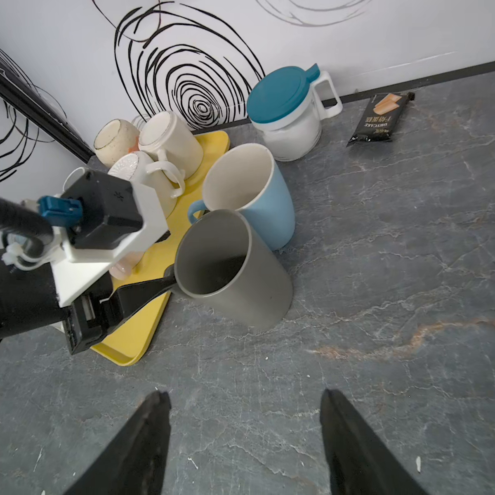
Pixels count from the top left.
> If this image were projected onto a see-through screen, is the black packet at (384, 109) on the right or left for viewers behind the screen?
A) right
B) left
B
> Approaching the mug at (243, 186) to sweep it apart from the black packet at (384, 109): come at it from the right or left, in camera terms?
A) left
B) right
B
